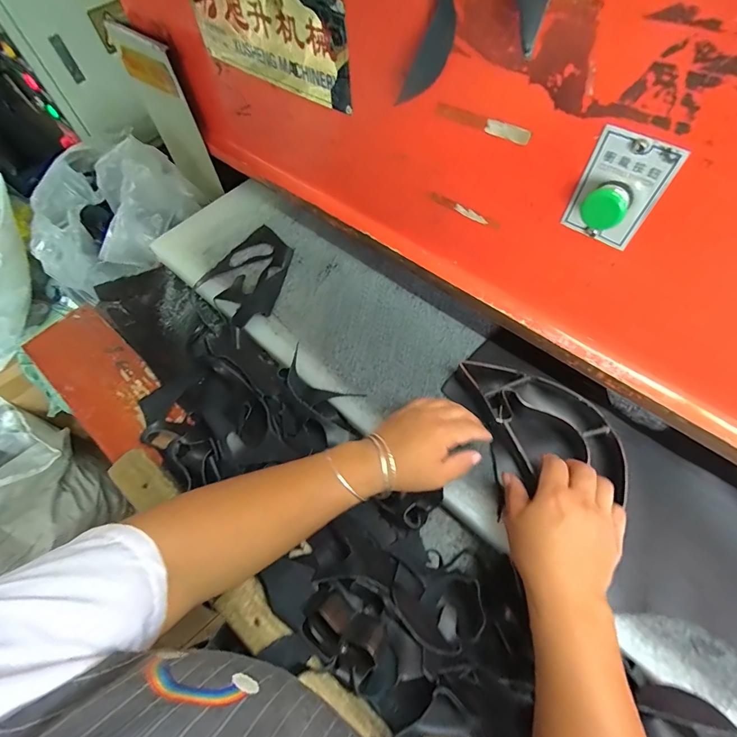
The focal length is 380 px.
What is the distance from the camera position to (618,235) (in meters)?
0.335

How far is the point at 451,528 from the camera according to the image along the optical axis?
1.479 feet

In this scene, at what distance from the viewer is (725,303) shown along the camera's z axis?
0.323 metres

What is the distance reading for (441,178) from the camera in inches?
16.79

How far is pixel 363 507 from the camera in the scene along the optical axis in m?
0.443

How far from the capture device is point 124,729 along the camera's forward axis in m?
0.173

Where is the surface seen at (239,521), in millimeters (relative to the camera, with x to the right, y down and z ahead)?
(-111, 132, 329)

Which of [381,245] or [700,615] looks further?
[381,245]

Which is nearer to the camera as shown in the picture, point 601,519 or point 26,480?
point 601,519

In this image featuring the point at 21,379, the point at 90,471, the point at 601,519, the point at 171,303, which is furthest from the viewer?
the point at 90,471

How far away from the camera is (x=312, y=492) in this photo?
359mm

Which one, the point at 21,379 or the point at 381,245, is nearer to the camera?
the point at 381,245

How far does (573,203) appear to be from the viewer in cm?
34.4

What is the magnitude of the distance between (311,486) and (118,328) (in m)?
0.429

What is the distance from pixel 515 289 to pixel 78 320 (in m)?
0.631

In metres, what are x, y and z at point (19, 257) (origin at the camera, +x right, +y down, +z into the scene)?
(-0.806, -0.256, 0.885)

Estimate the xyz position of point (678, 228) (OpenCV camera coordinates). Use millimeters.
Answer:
(245, -111, 303)

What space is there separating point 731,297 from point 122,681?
1.627 feet

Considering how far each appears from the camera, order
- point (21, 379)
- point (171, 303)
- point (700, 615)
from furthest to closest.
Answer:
point (21, 379), point (171, 303), point (700, 615)

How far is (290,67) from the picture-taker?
46.0 centimetres

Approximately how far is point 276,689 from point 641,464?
16.70 inches

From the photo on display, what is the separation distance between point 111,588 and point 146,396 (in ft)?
1.088

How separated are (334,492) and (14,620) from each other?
224 millimetres
